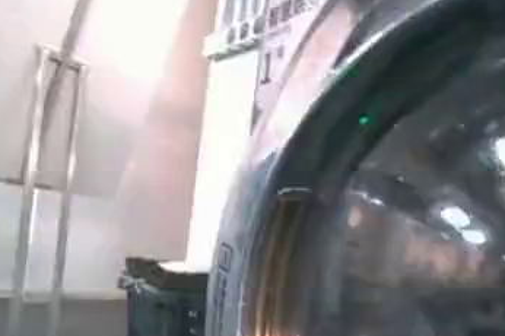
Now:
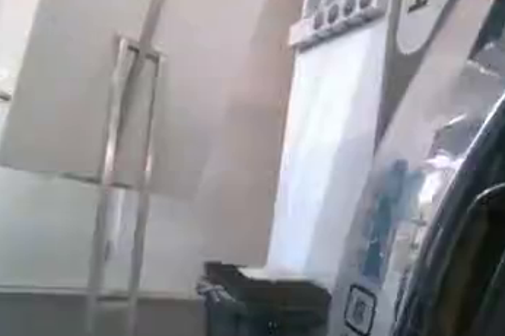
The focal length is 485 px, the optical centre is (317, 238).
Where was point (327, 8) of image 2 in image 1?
[239, 24]
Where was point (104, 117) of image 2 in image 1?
[26, 122]
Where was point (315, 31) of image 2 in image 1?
[228, 44]
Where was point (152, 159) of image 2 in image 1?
[74, 161]
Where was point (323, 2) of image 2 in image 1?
[236, 17]
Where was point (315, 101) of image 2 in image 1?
[230, 107]
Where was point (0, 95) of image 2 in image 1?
out of view
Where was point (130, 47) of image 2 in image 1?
[52, 59]
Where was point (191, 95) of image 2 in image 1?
[111, 102]
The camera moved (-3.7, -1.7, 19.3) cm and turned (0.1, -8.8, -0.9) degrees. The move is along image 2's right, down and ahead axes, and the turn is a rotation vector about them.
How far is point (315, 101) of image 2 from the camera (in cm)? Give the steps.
Same point in image 1: (230, 107)
Lens distortion: small
With the camera's turn undone = (230, 107) rotated by (-0.1, 8.8, 0.9) degrees = (307, 109)
Disparity in x = 307 − 315 = -8 px, too small to triangulate
Estimated depth ≈ 191.5 cm
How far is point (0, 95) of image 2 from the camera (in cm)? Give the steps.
Same point in image 1: out of view, so can't triangulate
Estimated depth ≈ 285.5 cm
